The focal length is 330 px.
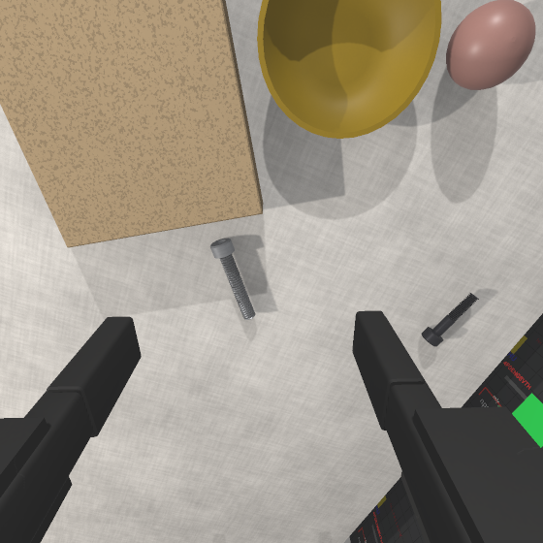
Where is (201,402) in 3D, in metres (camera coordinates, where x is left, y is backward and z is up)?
(0.065, -0.303, -0.122)

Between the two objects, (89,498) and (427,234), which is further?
(89,498)

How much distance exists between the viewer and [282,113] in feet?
0.66

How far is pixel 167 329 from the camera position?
268mm

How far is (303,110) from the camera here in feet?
0.62

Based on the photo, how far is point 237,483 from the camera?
0.35m

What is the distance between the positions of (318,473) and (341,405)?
10.0 centimetres

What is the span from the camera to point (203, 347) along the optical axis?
0.907 ft

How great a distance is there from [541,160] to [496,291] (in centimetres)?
9.8

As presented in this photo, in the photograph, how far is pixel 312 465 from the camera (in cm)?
34.3

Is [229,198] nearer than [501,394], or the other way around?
[229,198]

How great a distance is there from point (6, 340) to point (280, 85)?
291 mm

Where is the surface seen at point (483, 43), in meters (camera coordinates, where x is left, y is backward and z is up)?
(-0.103, -0.158, 0.111)

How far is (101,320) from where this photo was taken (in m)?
0.26

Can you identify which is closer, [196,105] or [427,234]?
[196,105]

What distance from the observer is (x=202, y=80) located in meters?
0.17

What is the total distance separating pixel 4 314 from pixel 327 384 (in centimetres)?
27.5
